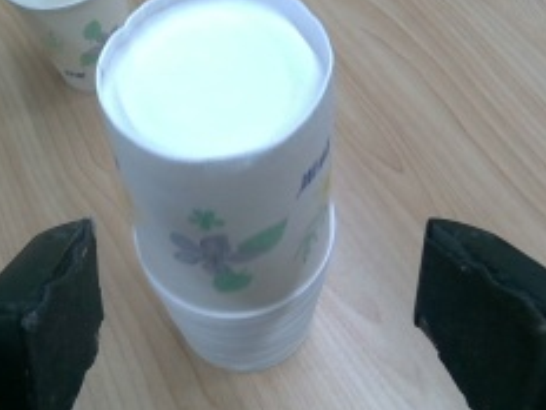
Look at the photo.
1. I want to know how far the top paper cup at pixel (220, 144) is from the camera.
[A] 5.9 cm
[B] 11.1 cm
[B] 11.1 cm
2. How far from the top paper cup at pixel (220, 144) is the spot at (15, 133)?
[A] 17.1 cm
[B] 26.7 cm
[B] 26.7 cm
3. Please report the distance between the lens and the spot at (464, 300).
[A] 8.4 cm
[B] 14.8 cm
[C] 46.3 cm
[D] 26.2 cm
[A] 8.4 cm
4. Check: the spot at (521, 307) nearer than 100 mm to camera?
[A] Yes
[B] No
[A] Yes
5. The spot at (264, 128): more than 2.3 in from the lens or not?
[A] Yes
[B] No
[A] Yes
